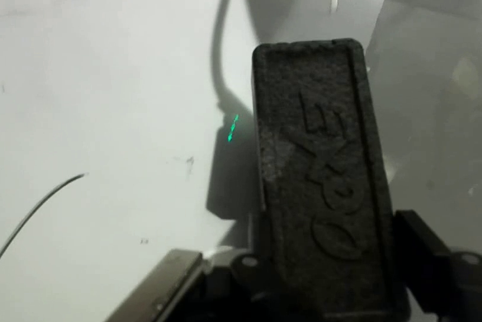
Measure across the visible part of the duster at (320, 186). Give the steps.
Actual size ≈ 4.7 cm
Endpoints: (261, 197), (385, 175)
Apparent size = √((385 − 261)² + (197 − 175)²) = 126 px
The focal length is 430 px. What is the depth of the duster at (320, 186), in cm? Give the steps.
Distance = focal length × actual size ÷ apparent size = 430 × 4.7 ÷ 126 = 16.0 cm
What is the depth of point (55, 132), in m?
0.239
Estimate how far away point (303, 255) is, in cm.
15.1
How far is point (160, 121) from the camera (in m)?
0.239
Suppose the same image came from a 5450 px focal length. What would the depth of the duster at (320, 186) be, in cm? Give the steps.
Distance = focal length × actual size ÷ apparent size = 5450 × 4.7 ÷ 126 = 203.3 cm
